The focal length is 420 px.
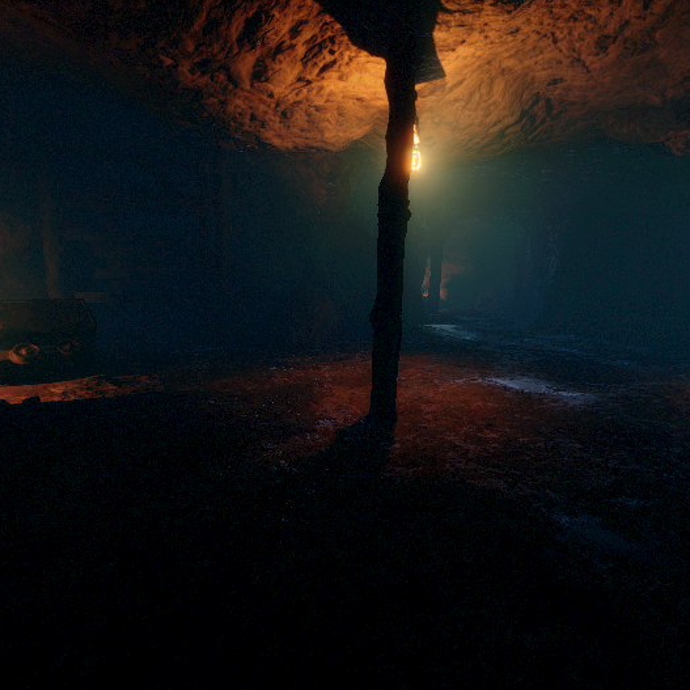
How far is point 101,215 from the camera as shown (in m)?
10.6

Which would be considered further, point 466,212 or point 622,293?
point 466,212

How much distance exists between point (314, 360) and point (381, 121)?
5.04 metres

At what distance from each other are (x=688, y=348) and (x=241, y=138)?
13.8 meters

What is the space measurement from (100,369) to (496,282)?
2158 centimetres

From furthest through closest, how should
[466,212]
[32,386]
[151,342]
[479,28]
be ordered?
[466,212]
[151,342]
[32,386]
[479,28]

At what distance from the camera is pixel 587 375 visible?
848cm

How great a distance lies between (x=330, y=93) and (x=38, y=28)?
384 centimetres

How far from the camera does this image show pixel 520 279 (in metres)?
20.2

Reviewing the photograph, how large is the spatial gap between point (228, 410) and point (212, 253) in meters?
5.51

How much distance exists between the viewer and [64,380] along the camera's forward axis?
276 inches

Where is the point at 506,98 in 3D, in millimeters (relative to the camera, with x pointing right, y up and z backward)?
(2905, 4413, -7517)

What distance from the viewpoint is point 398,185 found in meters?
5.28

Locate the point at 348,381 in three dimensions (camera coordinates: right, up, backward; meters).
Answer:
(0.08, -0.67, -7.55)

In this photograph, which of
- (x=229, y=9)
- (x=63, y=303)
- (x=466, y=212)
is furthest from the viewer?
(x=466, y=212)

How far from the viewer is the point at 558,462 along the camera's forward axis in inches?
180

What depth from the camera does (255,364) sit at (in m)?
8.63

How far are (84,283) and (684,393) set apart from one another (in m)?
13.2

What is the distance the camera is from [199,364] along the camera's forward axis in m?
8.08

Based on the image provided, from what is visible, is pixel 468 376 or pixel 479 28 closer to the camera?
pixel 479 28

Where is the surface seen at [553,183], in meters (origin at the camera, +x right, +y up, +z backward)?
(6.94, 5.34, -13.81)

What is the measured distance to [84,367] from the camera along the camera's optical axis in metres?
7.31

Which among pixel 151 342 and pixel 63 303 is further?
pixel 151 342
